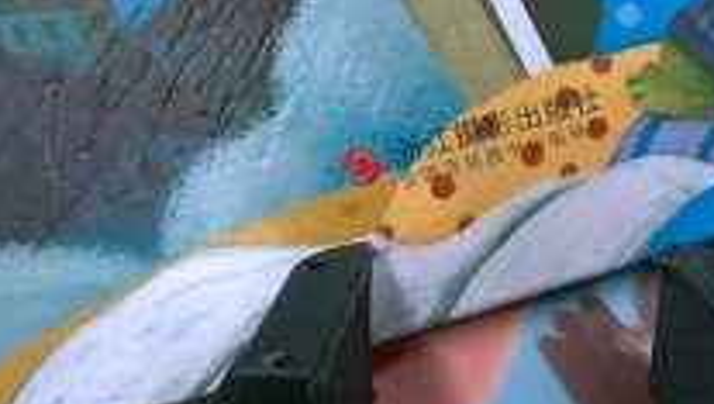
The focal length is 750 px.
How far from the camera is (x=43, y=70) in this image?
0.10 meters

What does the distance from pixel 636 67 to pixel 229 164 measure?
0.06m

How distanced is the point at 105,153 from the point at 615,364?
0.247 ft

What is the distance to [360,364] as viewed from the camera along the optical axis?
3.30 inches

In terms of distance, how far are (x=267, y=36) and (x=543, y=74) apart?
0.04m

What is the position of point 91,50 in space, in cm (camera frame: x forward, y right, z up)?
(10.3, -3.4, 2.0)

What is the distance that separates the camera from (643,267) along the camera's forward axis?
0.11 m

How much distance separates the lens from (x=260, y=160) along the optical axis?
10.1 centimetres

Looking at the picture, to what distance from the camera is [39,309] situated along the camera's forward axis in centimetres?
9.8

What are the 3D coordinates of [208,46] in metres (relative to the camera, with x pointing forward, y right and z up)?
(0.102, -0.019, 0.020)

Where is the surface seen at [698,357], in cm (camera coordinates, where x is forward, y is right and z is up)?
(7.5, 3.6, -1.6)

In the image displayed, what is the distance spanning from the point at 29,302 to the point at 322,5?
0.174 ft

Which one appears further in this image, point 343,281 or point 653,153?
point 653,153

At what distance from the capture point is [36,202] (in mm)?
101

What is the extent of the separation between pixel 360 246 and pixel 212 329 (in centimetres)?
2.1

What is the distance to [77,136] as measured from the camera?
102mm

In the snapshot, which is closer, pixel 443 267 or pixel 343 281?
pixel 343 281

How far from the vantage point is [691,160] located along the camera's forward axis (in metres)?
0.11

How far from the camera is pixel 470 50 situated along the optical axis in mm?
100
